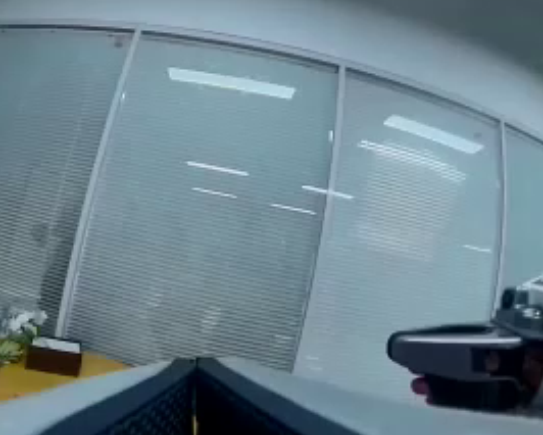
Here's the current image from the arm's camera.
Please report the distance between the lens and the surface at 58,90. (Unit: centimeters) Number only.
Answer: 134.2
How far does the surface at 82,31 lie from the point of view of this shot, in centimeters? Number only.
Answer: 140.3
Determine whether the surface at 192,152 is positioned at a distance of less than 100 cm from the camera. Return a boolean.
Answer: false
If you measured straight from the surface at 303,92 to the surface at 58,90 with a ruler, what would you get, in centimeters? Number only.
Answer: 133.8
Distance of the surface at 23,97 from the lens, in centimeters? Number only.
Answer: 130.0
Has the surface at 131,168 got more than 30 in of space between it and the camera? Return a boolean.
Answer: true
